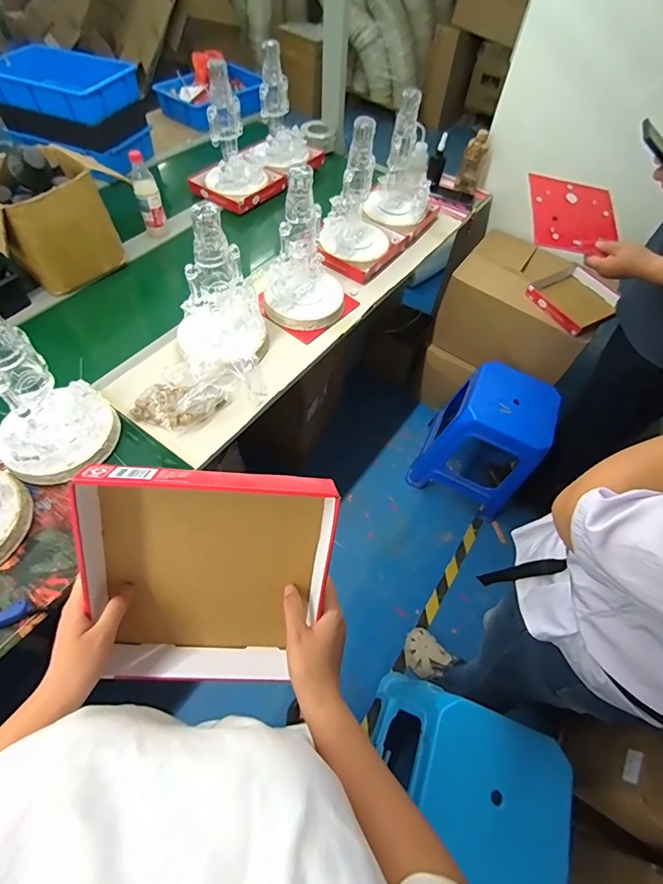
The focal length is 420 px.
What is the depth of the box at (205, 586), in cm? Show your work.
Endpoints: (75, 547), (333, 547)
Physical size ≈ 27.1 cm
Size in the image = 333 − 75 = 258 px
Depth = focal length × physical size / size in the image = 420 × 27.1 / 258 = 44.1 cm
